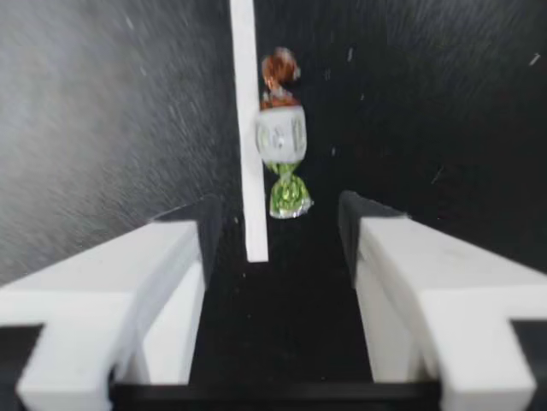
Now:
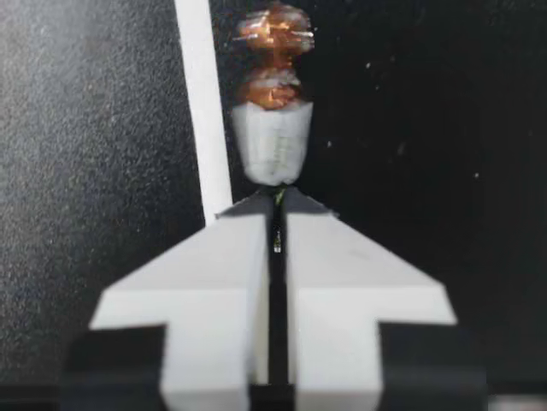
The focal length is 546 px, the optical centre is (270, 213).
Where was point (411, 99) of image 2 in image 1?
[390, 129]
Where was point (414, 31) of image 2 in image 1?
[391, 84]
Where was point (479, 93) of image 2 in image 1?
[437, 126]
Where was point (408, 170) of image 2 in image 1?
[389, 179]
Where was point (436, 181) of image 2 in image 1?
[409, 187]
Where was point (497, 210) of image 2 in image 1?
[454, 209]
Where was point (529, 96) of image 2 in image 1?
[471, 128]
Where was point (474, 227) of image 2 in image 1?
[439, 221]
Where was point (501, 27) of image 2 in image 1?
[448, 83]
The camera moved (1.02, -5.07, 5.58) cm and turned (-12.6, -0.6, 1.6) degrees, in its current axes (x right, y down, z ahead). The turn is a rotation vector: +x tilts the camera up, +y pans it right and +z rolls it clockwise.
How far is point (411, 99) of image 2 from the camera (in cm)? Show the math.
Same point in image 1: (390, 129)
Lens distortion: small
With the camera's turn undone = (390, 129) rotated by (12.6, 0.6, -1.6) degrees = (399, -4)
Parallax in y = -4 − 99 = -103 px
Pixels from centre = -4 − 213 = -217 px
Depth = (focal length × move down − pixels from centre × move ahead) ÷ parallax = (546 × (-5.07) − (-217) × 5.58) ÷ (-103) = (-2768.22 − (-1210.86)) ÷ (-103) = -1557.36 ÷ (-103) = 15.1 cm
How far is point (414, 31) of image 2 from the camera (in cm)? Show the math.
Same point in image 1: (391, 84)
Lens distortion: small
With the camera's turn undone = (391, 84) rotated by (12.6, 0.6, -1.6) degrees = (402, -56)
Parallax in y = -56 − 31 = -87 px
Pixels from centre = -56 − 213 = -269 px
Depth = (focal length × move down − pixels from centre × move ahead) ÷ parallax = (546 × (-5.07) − (-269) × 5.58) ÷ (-87) = (-2768.22 − (-1501.02)) ÷ (-87) = -1267.2 ÷ (-87) = 14.6 cm
